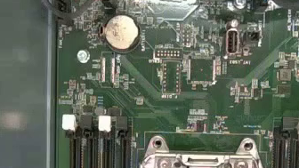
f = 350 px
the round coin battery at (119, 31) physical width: 21 mm
